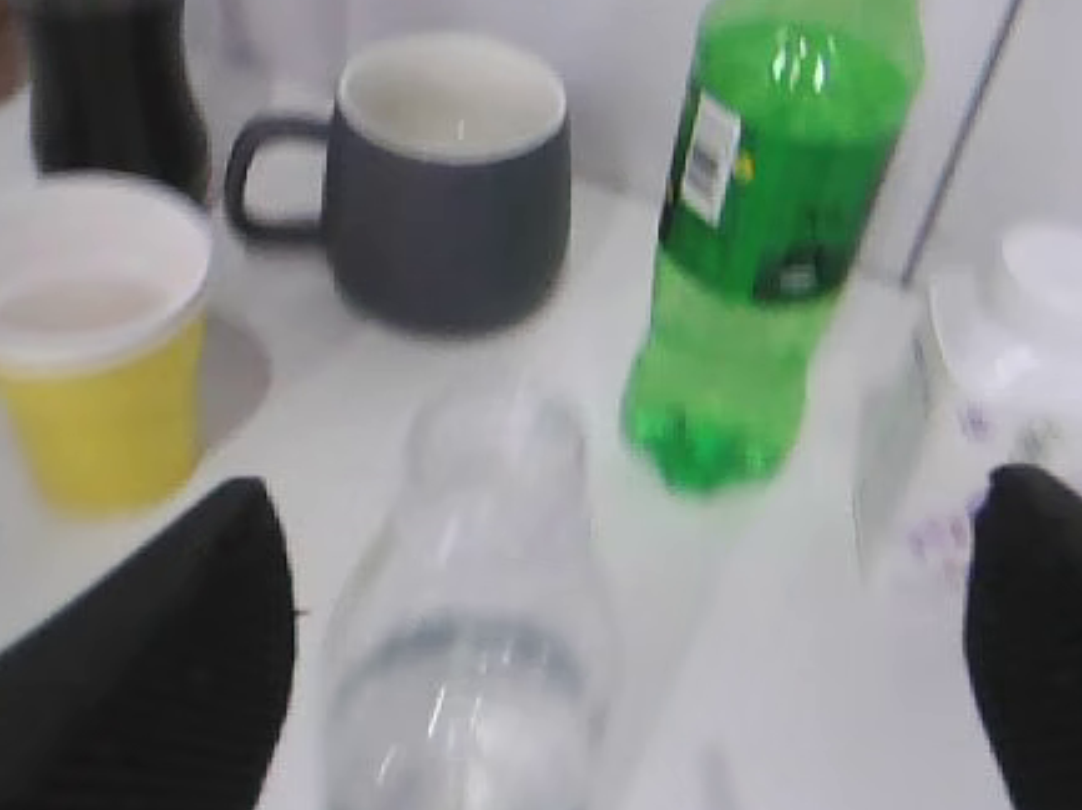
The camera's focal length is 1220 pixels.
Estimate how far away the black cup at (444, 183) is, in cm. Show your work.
Physical size ≈ 12.3 cm
Edges: (225, 183), (569, 183)
Size in the image = 569 − 225 = 344 px
Distance = focal length × physical size / size in the image = 1220 × 12.3 / 344 = 43.6 cm
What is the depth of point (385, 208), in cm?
40.1
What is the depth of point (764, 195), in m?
0.319
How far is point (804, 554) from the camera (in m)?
0.398
